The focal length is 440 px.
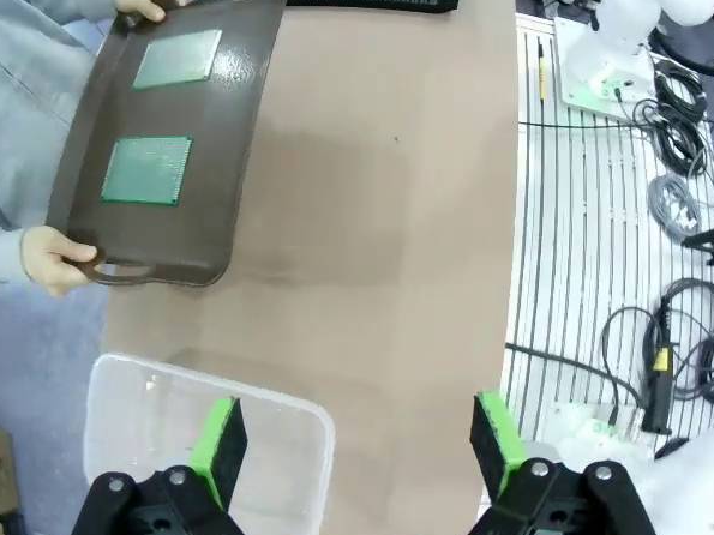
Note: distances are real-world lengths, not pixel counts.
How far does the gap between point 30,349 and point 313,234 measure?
5.598 feet

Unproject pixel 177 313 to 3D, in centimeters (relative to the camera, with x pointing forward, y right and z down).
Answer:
(58.8, -26.1, 6.7)

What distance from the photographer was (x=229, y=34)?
18.08 inches

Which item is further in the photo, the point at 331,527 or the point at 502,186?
the point at 502,186

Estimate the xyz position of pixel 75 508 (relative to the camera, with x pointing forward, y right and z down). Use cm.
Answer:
(135.2, -120.2, 102.2)

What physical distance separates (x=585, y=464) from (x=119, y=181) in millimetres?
730

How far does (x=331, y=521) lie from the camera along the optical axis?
0.52 m

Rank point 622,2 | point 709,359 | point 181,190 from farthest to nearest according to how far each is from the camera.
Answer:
point 709,359 → point 622,2 → point 181,190

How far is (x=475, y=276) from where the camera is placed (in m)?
0.58

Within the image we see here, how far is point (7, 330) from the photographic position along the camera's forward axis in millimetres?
1529

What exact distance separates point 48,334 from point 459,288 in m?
1.76

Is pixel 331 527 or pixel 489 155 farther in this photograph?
pixel 489 155

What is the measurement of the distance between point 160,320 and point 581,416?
0.70 m

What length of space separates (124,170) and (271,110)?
0.880 ft

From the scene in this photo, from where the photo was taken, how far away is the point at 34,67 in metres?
0.41

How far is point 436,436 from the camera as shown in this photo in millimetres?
539

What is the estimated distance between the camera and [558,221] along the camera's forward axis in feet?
2.36

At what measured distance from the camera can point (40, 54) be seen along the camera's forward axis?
0.41 metres

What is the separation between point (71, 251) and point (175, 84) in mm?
232

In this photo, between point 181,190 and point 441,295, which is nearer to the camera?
point 181,190

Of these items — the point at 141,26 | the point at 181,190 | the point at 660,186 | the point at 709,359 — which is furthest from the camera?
the point at 660,186

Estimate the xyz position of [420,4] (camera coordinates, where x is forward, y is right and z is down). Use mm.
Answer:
(643, 109, -452)

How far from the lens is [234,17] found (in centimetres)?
46.5
